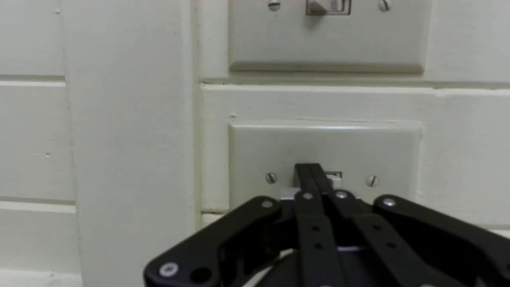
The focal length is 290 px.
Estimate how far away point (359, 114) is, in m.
0.17
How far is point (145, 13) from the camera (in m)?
0.16
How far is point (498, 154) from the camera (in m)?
0.17
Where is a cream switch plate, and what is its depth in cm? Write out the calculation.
Location: (361, 150)
Edges: (229, 165), (417, 160)
Size in pixels = √((417 - 229)² + (165 - 160)²) = 188 px
Real size ≈ 11.0 cm
Distance from the camera = focal length × real size / size in pixels = 290 × 11.0 / 188 = 17.0 cm
